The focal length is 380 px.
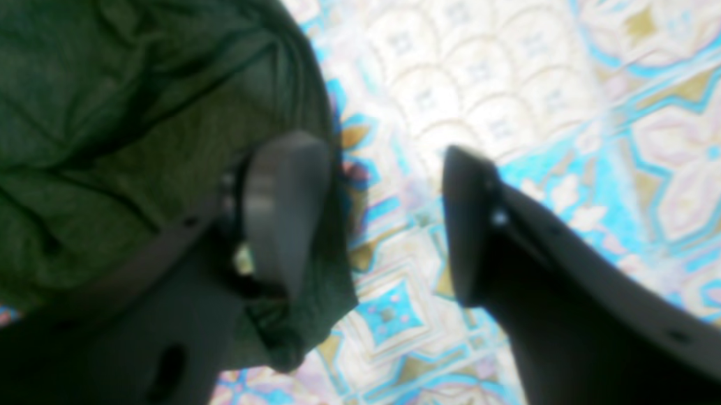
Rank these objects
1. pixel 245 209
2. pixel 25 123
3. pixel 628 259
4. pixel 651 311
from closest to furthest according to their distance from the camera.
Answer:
pixel 651 311
pixel 245 209
pixel 25 123
pixel 628 259

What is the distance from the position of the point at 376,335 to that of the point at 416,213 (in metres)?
0.07

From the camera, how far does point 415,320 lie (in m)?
0.20

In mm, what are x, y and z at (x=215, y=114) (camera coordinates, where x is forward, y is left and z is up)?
(177, 67, 41)

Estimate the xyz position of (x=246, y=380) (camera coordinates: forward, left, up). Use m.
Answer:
(0.211, 0.062, -0.097)

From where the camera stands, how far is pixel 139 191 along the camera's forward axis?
0.596 feet

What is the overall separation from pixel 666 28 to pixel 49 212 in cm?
29.9

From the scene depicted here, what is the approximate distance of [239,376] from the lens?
21.1cm

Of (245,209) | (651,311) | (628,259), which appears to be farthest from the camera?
(628,259)

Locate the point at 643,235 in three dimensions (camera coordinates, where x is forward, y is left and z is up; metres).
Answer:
(0.194, -0.146, -0.017)

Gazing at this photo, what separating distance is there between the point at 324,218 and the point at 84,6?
13.6cm

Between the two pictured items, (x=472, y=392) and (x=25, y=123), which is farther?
(x=472, y=392)

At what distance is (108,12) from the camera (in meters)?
0.16

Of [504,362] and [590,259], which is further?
[504,362]

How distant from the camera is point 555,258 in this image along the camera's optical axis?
68 mm

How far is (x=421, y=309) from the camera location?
203mm

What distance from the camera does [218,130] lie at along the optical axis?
179 mm

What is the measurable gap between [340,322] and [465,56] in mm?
148

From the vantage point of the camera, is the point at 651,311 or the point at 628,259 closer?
the point at 651,311

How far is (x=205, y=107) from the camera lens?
175mm

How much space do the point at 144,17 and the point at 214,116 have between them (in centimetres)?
4.8

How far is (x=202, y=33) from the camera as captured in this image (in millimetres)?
164

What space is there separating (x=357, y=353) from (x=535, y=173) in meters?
0.13
